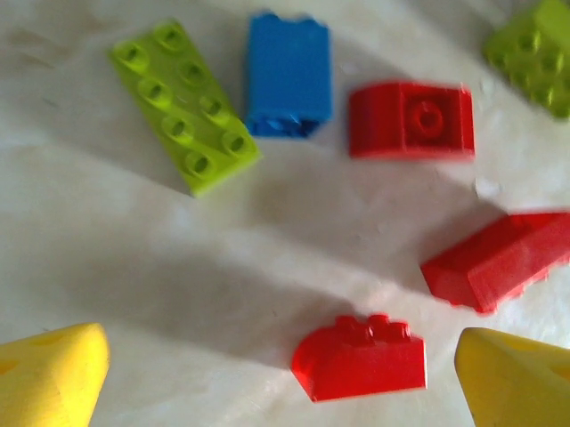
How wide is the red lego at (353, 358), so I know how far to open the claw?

3.2 centimeters

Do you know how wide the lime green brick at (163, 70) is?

3.1 centimeters

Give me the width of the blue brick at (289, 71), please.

3.3 centimeters

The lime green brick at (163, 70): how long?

6.3 centimeters

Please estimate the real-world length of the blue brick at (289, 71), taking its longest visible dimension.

4.7 centimeters

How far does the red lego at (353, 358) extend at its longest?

5.5 centimeters

